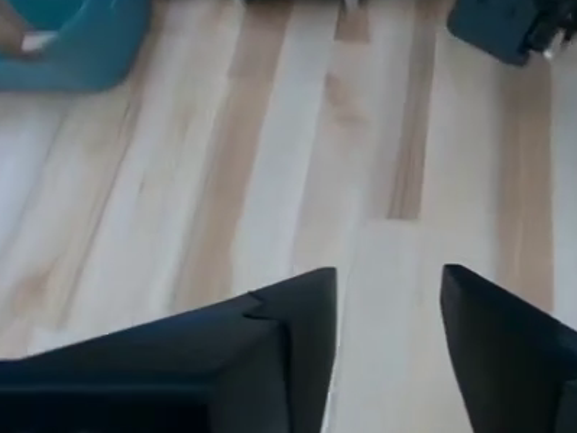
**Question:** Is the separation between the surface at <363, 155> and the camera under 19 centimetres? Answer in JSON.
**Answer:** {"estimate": false}

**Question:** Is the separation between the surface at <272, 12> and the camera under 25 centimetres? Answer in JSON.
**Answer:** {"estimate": false}

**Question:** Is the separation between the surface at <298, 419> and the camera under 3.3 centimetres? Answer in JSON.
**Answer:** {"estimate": false}

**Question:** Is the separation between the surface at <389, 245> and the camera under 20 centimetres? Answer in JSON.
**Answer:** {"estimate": false}

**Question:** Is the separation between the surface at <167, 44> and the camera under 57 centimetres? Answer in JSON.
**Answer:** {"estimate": true}

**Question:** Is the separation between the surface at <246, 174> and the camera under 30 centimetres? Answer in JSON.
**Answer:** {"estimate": false}

